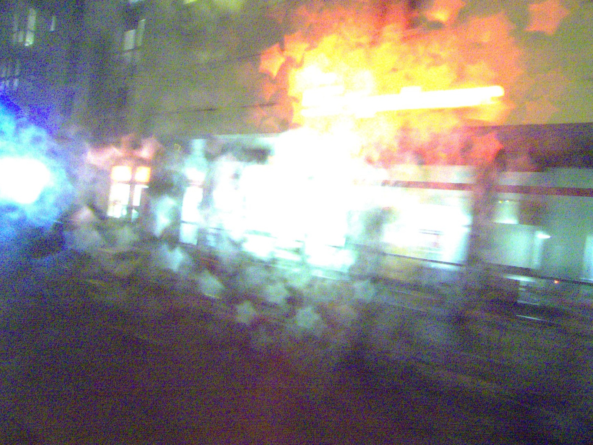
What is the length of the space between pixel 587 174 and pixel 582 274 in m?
1.81

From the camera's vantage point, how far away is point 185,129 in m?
9.81

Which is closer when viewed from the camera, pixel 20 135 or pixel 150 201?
pixel 150 201

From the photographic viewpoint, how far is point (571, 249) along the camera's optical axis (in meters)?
6.88

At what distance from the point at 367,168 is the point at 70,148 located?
16066mm

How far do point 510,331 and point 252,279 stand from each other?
17.5ft

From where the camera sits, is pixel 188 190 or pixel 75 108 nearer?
pixel 188 190

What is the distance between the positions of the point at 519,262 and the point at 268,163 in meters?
6.69

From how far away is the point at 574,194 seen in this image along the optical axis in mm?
6733

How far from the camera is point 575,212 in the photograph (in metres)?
6.88

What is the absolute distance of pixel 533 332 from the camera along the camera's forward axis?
6.57 meters

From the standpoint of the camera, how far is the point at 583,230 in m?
6.79

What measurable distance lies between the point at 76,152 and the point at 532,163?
61.7ft

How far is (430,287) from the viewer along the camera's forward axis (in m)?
3.74

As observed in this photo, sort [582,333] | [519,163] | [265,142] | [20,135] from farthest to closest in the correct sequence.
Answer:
[20,135] → [265,142] → [519,163] → [582,333]

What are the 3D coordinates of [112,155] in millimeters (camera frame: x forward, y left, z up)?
(17721, 8823, 3051)

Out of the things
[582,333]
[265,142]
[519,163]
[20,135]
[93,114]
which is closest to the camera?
[582,333]

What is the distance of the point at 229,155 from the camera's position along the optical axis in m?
11.2

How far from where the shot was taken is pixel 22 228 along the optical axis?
7.83 meters

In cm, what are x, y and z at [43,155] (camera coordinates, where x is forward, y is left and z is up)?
(2144, 1463, 370)

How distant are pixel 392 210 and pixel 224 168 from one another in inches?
259

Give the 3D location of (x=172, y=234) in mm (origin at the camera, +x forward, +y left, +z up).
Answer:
(15072, 5095, -487)

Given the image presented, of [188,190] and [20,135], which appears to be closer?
[188,190]
